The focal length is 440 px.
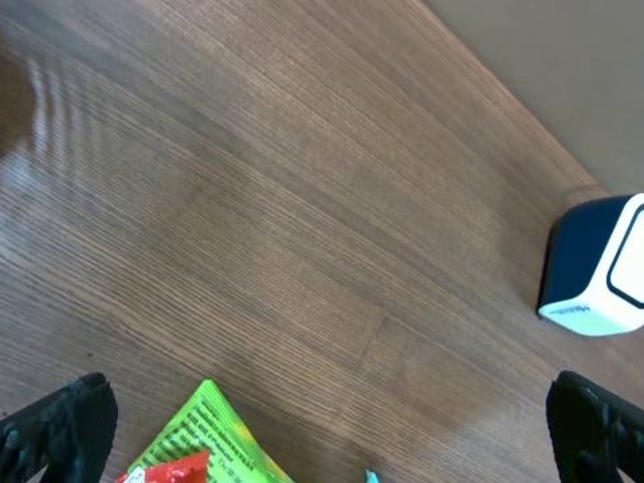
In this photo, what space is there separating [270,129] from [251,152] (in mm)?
24

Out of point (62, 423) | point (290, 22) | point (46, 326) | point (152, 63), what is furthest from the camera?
point (290, 22)

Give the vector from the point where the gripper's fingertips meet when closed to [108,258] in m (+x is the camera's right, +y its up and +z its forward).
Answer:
(-0.127, 0.024, 0.163)

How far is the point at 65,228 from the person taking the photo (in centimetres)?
25.0

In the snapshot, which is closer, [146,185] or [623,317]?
[146,185]

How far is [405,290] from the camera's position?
349mm

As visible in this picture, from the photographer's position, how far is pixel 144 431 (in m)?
0.25

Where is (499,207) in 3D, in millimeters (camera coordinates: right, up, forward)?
(171, 33, 414)

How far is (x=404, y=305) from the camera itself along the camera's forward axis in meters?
0.35

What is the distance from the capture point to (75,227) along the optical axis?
253 millimetres

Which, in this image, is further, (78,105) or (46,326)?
(78,105)

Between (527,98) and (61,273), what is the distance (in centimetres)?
45.6

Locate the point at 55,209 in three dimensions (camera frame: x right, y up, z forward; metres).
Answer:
(-0.151, 0.018, 0.250)

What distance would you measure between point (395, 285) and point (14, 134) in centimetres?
26.8

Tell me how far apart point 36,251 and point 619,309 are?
17.40 inches

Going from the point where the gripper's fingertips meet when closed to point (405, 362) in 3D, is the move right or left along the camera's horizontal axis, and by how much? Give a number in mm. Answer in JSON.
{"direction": "right", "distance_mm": 64}

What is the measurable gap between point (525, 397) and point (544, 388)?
0.03 metres

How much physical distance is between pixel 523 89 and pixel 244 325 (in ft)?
1.24

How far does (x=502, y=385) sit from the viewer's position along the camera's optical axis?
0.38 m

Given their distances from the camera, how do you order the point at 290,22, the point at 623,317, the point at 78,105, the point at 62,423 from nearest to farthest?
the point at 62,423 → the point at 78,105 → the point at 290,22 → the point at 623,317

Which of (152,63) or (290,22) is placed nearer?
(152,63)

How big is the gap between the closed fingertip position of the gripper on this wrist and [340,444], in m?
0.23

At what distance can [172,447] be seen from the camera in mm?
228

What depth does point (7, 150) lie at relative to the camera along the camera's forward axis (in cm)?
24.4

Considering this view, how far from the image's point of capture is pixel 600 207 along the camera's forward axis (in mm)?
390

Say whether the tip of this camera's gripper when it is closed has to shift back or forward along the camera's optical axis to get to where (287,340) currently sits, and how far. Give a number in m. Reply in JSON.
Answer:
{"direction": "forward", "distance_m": 0.203}

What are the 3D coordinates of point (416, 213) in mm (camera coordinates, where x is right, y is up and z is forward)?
(80, 23, 367)
